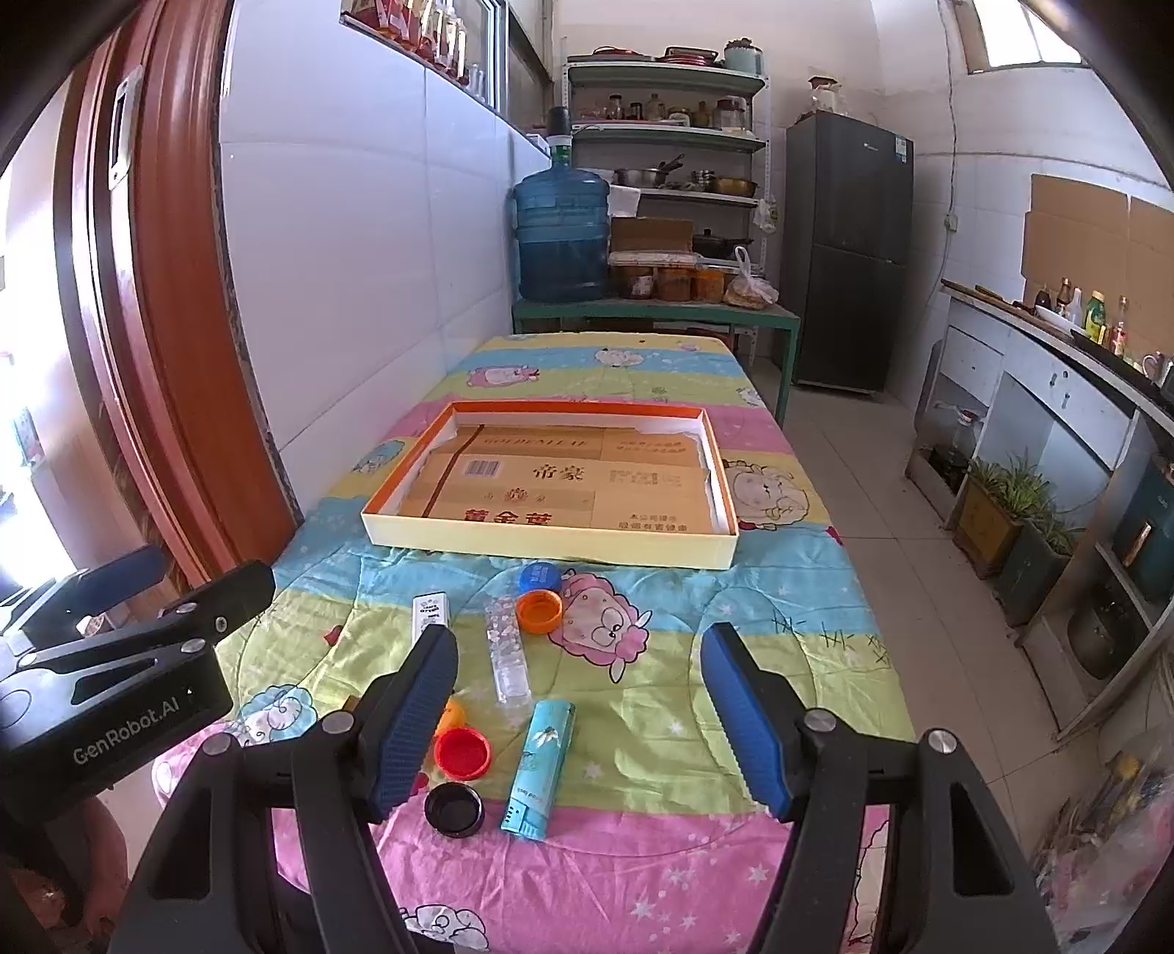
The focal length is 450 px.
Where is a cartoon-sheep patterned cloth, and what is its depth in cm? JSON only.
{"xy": [658, 853], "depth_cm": 17.2}
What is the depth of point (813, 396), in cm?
198.3
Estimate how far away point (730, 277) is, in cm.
114.7
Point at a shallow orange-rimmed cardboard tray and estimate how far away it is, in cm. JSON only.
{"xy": [499, 475], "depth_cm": 43.2}
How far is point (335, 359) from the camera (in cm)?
42.4
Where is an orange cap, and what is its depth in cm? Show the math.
Pixel: (540, 607)
Edges: (515, 612), (562, 612)
Size in pixels = 562 - 515 = 47 px
Real size ~ 3.2 cm
Distance from the camera = focal length * real size / size in pixels = 450 * 3.2 / 47 = 30.6 cm
